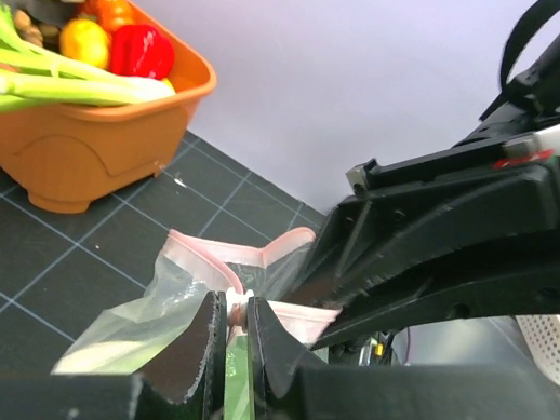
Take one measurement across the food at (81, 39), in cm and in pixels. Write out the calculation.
True size ≈ 6.4 cm
Endpoints: (61, 32), (108, 48)
Size in pixels = √((108 − 61)² + (48 − 32)²) = 50 px
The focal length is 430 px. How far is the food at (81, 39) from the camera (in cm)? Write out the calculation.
Distance from the camera = focal length × true size / size in pixels = 430 × 6.4 / 50 = 55.0 cm
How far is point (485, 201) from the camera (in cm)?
15.5
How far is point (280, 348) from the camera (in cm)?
9.4
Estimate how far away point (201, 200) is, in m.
0.65
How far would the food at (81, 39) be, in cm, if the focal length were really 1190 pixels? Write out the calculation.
Distance from the camera = focal length × true size / size in pixels = 1190 × 6.4 / 50 = 152.3 cm
